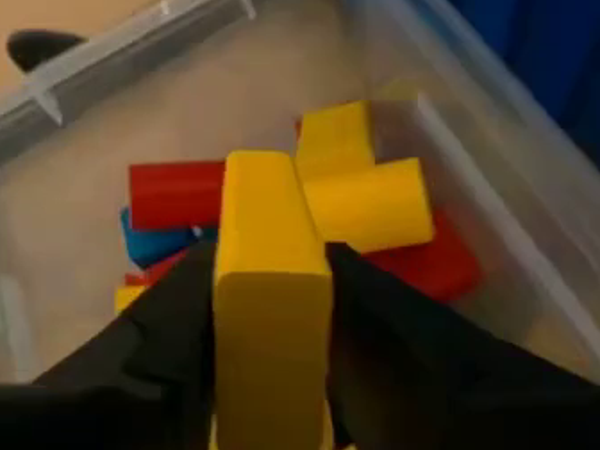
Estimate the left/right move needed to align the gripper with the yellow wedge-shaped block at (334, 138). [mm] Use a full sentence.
To be in line with the yellow wedge-shaped block at (334, 138), the fingertips should slide 35 millimetres right.
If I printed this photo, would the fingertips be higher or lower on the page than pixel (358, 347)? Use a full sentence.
In the photo, the fingertips appear higher than pixel (358, 347).
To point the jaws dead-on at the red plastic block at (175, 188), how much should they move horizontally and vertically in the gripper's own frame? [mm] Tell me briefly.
It's 30 millimetres left and 35 millimetres down.
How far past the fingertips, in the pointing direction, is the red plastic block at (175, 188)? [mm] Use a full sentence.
Measured along the approach axis, the fingertips are short of the red plastic block at (175, 188) by 128 millimetres.
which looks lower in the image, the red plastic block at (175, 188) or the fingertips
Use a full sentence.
The fingertips are lower in the image.
